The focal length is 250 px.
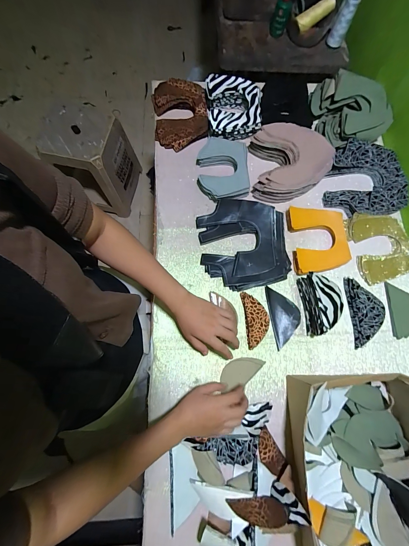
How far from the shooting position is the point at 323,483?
1.430ft

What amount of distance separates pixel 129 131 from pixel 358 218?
142.2cm

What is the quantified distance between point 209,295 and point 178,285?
106 mm

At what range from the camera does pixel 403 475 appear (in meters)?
0.426

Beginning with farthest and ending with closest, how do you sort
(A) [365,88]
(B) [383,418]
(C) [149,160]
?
(C) [149,160]
(A) [365,88]
(B) [383,418]

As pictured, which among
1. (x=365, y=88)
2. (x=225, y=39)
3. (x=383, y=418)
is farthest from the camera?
(x=225, y=39)

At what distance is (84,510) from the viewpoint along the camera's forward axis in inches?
12.08

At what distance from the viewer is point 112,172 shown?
3.549ft

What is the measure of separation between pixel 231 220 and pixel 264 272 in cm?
14.5

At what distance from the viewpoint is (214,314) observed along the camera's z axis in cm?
46.8

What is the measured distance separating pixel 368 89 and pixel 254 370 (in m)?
0.724

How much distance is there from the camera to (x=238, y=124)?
23.90 inches

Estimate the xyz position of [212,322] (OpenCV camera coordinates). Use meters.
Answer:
(0.014, 0.092, 0.460)

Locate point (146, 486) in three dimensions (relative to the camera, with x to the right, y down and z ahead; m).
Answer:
(-0.105, 0.387, 0.450)

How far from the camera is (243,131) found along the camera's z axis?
2.032ft

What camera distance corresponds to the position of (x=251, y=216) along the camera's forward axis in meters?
0.570

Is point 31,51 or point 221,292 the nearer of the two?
point 221,292

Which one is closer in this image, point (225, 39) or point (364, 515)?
point (364, 515)

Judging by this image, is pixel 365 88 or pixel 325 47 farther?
pixel 325 47

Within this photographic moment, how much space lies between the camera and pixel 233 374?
507 mm

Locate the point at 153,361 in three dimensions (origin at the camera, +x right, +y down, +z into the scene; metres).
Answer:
(-0.104, 0.181, 0.505)

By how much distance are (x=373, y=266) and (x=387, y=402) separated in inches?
11.04

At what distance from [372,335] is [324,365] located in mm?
120
